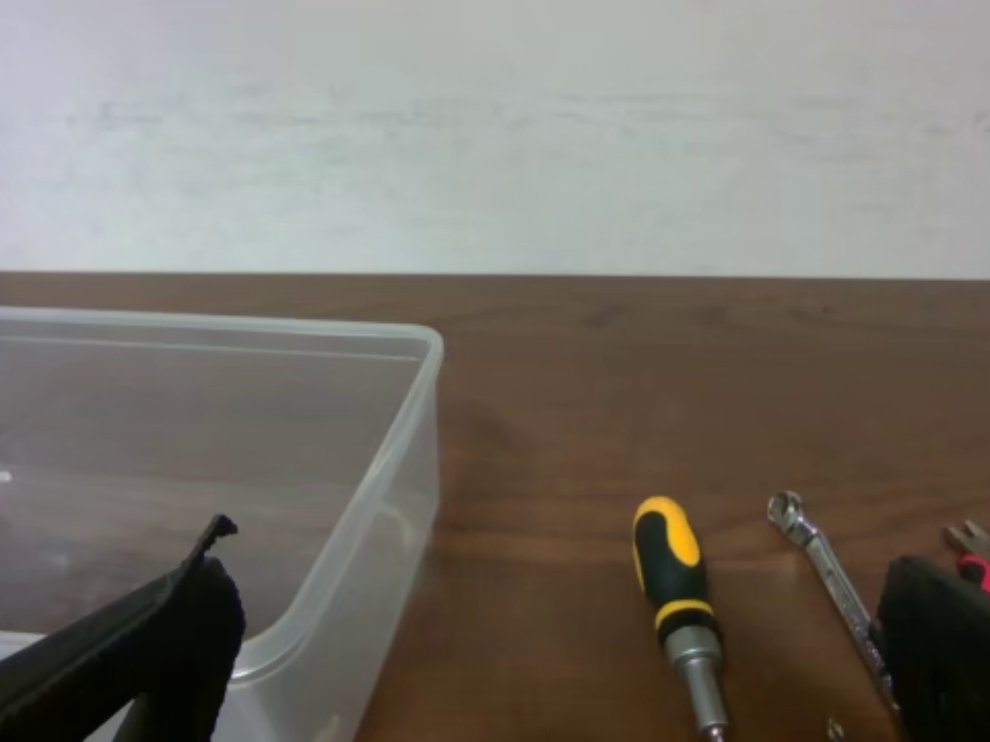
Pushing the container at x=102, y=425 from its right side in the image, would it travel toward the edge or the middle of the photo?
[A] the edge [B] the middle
A
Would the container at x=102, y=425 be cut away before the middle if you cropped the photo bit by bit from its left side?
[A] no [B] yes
B
